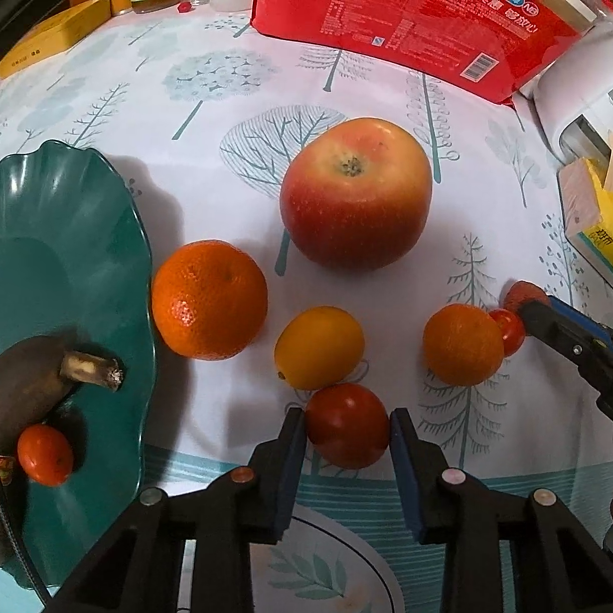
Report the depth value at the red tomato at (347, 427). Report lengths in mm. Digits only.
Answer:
110
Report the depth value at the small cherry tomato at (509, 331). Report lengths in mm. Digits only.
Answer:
145
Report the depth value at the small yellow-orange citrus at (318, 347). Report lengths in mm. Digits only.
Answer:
112
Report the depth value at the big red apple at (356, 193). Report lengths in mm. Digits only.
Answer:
101
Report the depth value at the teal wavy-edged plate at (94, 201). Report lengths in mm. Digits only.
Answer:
99
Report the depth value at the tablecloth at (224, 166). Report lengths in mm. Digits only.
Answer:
140
